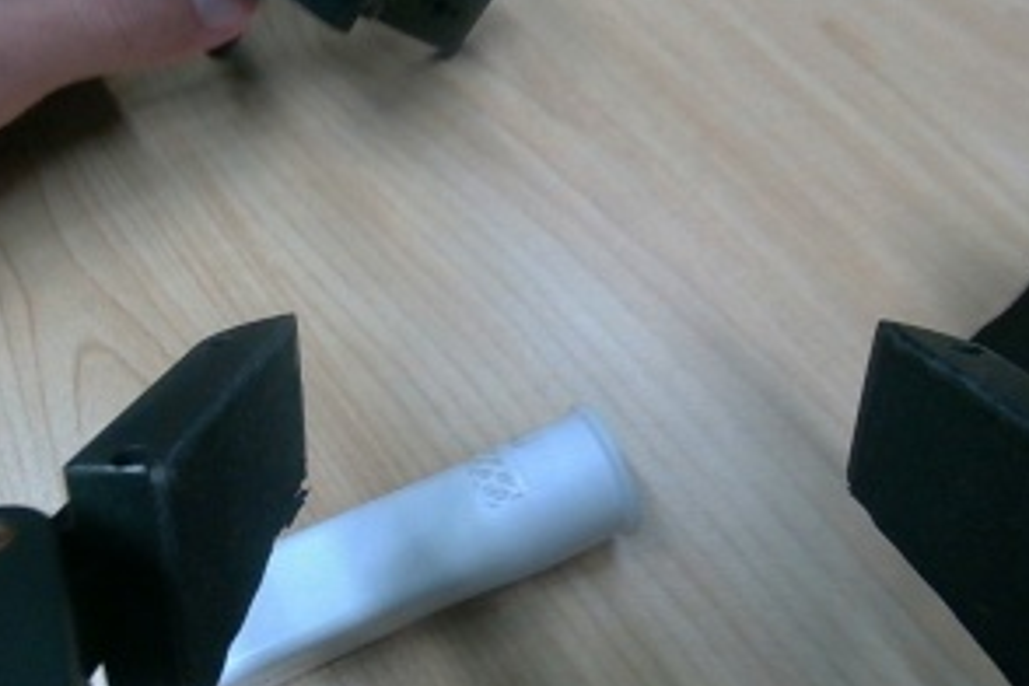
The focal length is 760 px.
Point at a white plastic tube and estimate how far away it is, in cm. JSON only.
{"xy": [512, 512], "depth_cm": 13.3}
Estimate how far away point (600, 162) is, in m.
0.20
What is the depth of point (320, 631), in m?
0.13
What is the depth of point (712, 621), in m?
0.14
